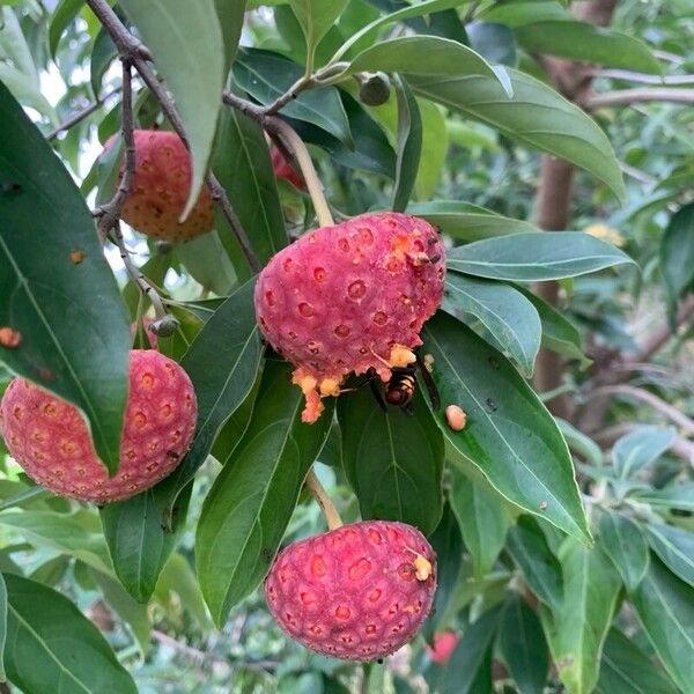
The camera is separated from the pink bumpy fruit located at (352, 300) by 10.0in.
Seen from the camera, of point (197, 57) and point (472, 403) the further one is point (472, 403).
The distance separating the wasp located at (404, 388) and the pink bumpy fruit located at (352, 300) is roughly 1.2in.
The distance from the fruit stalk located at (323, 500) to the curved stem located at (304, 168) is 3.0in.
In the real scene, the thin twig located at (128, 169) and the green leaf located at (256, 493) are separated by 3.0in, point to point.
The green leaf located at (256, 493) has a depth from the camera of 11.2in.
